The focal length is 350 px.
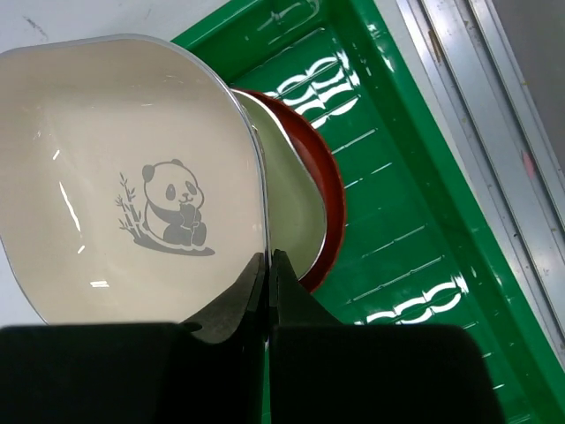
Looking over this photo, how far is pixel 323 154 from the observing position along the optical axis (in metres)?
0.234

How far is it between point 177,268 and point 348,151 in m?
0.151

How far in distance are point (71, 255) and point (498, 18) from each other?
1.048 feet

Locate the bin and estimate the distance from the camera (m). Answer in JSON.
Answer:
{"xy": [397, 238], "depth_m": 0.263}

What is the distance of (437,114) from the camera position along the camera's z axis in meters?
0.259

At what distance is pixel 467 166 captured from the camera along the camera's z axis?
263 mm

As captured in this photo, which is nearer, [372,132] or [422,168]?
[422,168]

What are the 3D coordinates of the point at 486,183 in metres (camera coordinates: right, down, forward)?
(0.154, -0.024, 0.263)

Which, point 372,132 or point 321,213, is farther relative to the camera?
point 372,132

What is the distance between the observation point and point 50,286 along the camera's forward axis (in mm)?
185

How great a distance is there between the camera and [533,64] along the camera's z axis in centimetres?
24.8

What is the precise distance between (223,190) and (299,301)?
0.283 ft

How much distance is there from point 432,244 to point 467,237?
0.177 ft

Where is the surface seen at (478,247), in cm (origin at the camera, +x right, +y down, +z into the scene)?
(11.1, 1.9, 19.9)

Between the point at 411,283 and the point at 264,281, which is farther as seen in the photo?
the point at 411,283

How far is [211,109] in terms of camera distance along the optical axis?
6.06 inches

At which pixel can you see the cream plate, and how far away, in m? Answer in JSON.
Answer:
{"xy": [124, 177], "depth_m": 0.172}

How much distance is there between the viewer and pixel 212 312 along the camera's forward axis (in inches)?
3.30

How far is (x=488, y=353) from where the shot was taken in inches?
10.39
